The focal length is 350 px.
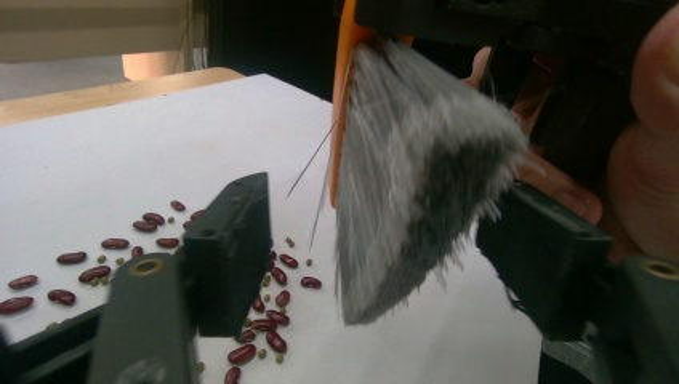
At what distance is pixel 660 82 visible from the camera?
0.08m

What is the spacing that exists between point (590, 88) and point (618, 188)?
0.04 meters

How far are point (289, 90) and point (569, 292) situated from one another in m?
0.56

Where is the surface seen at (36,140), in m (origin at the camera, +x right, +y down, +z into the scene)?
(-0.291, -0.050, 0.330)

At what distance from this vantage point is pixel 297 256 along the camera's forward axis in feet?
0.91

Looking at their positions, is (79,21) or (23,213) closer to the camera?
(23,213)

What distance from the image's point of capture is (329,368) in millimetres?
208

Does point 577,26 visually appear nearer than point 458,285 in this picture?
Yes

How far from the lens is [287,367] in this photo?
0.20 m

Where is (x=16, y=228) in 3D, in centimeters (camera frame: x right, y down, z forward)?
(-22.8, 2.5, 24.4)

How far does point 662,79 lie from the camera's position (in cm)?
8.0

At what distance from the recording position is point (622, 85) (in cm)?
11.2

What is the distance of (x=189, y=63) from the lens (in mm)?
1693

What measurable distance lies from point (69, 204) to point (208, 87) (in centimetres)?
29.9

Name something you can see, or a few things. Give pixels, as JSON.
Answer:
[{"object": "bristles", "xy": [417, 192]}]

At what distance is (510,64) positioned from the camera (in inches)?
4.86

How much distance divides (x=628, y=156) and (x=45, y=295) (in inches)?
11.80

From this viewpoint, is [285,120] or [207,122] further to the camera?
[285,120]
